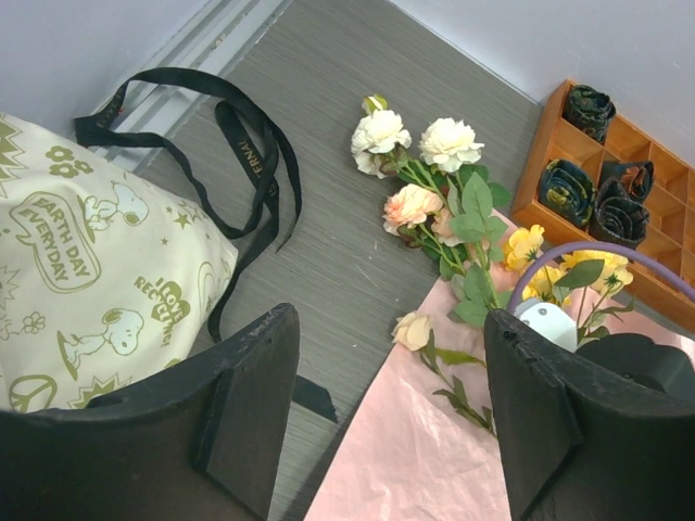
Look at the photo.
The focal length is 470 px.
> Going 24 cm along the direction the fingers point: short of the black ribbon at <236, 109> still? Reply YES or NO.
YES.
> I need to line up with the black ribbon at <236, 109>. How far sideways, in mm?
Estimate: 175 mm to the left.
